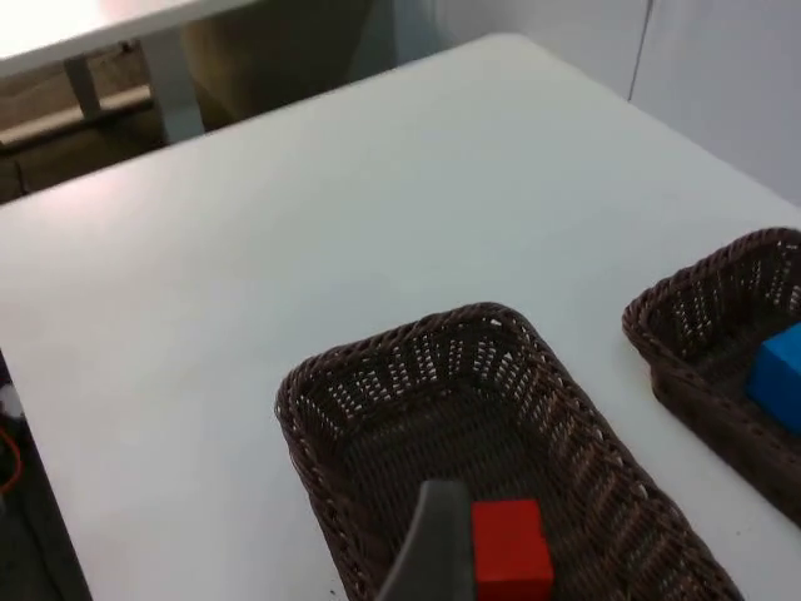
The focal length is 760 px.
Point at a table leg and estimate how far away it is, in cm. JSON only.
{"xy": [177, 75], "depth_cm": 119.8}
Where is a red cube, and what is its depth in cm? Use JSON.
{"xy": [512, 549], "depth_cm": 43.5}
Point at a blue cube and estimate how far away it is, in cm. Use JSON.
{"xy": [779, 373], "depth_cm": 52.6}
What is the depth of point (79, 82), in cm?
215.0
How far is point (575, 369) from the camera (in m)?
0.604
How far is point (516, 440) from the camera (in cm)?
54.5
